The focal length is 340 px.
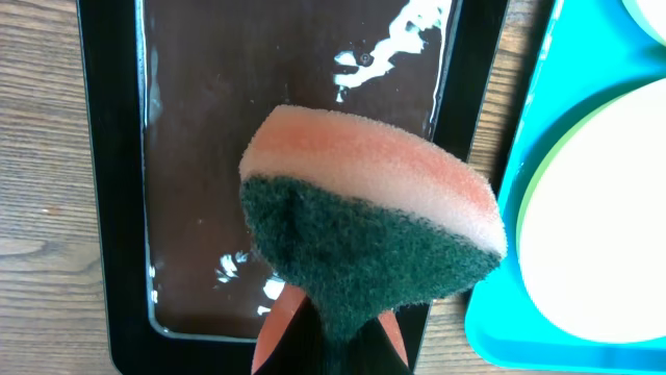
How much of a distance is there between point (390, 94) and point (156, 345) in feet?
0.746

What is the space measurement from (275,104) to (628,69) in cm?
21.3

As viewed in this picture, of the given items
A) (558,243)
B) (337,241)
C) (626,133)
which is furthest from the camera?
(558,243)

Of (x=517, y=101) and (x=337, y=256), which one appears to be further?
(x=517, y=101)

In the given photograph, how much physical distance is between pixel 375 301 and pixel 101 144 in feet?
0.528

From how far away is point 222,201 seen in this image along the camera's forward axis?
212 millimetres

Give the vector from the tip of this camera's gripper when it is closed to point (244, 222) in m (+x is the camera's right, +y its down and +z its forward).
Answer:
(-0.057, -0.012, 0.121)

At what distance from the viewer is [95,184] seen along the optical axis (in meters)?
0.164

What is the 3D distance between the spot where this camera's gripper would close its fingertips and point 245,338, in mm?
179

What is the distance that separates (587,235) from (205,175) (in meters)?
0.261

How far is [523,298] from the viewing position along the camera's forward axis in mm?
251

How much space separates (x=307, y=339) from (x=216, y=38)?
17.1 centimetres

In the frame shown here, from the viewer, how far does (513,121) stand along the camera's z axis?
211 mm

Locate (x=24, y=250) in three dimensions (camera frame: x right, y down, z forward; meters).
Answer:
(-0.201, 0.041, 0.217)

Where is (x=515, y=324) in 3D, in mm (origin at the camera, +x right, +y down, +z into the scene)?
(140, 105, 258)

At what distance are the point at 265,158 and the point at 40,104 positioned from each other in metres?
0.207

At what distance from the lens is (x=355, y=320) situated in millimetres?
71

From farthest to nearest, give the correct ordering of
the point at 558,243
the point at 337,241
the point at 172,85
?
the point at 558,243 → the point at 172,85 → the point at 337,241

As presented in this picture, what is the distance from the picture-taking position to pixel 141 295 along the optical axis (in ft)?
0.721

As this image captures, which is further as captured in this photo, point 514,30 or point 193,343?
point 193,343

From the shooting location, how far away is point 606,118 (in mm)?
207

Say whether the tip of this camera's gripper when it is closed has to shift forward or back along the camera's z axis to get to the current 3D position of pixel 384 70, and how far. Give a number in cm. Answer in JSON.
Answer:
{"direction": "forward", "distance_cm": 9.8}

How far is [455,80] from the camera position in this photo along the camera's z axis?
7.54 inches

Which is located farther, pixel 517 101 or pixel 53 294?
pixel 53 294

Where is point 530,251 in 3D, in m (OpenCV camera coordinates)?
(0.137, 0.044, 0.234)

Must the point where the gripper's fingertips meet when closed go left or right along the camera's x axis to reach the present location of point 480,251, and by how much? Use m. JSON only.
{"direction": "right", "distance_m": 0.027}

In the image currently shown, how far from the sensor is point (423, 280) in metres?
0.065
